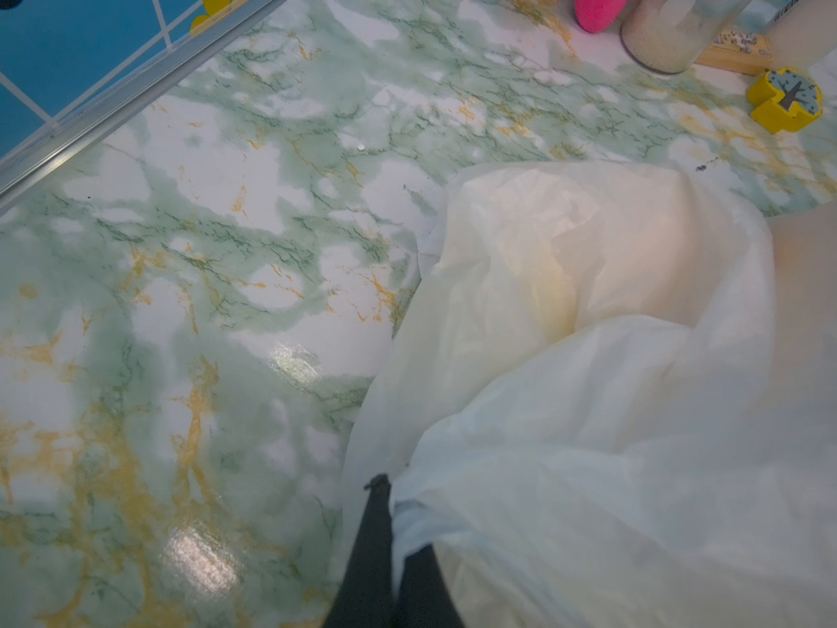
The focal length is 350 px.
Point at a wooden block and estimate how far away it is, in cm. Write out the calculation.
Position in the image: (739, 53)
Endpoints: (731, 70), (740, 30)
Size in pixels = √((740 − 731)² + (70 − 30)²) = 41 px
Actual size ≈ 3.5 cm
Depth = focal length × actual size / size in pixels = 350 × 3.5 / 41 = 29.9 cm
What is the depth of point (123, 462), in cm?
15.9
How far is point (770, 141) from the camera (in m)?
0.282
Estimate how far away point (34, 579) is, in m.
0.144
